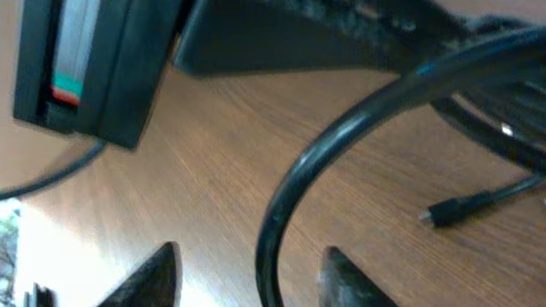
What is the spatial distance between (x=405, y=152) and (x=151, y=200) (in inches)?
11.70

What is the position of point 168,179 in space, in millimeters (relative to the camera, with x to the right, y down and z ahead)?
(-131, 32, 447)

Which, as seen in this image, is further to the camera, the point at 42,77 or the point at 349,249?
the point at 349,249

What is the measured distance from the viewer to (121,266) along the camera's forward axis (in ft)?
1.272

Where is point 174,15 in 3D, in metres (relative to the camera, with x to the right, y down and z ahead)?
(-0.018, -0.026, 0.064)

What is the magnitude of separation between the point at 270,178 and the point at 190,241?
10.1 cm

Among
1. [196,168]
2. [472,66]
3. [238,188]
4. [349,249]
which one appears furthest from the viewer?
[196,168]

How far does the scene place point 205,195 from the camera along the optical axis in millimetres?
390

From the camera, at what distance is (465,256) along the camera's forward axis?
227mm

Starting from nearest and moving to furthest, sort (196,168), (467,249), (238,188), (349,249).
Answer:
(467,249) → (349,249) → (238,188) → (196,168)

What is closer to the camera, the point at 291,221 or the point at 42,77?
the point at 42,77

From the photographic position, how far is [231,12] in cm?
6.7

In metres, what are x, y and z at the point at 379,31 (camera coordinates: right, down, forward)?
(0.024, -0.028, 0.082)

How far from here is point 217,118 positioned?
0.480 meters

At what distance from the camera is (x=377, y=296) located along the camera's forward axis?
6.9 centimetres

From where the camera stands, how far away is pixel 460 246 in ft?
0.760

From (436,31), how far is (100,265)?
428mm

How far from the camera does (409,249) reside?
0.246m

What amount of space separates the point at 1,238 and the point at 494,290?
8.693 feet

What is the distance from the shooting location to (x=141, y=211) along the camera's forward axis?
0.432 m

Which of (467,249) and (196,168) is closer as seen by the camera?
(467,249)

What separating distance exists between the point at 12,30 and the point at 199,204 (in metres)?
0.466

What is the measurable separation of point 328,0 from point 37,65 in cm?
6.0
